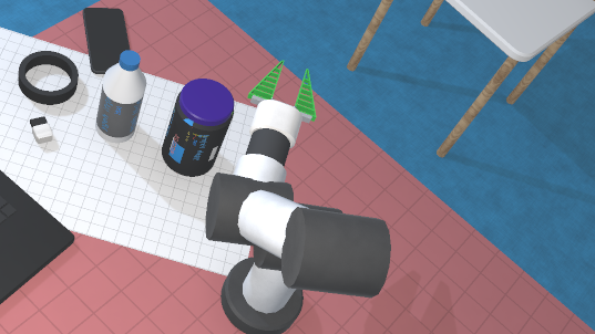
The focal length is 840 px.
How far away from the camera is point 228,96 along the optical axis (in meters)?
1.263

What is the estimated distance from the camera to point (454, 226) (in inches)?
57.28

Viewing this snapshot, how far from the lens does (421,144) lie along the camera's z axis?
2481 millimetres

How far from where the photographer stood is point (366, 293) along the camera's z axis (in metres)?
0.941

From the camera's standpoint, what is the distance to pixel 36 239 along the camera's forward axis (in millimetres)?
1186

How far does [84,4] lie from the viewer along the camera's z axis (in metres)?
2.390

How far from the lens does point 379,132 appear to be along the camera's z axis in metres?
2.458

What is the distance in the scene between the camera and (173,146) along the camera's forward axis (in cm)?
129.4

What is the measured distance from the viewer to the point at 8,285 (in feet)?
3.722
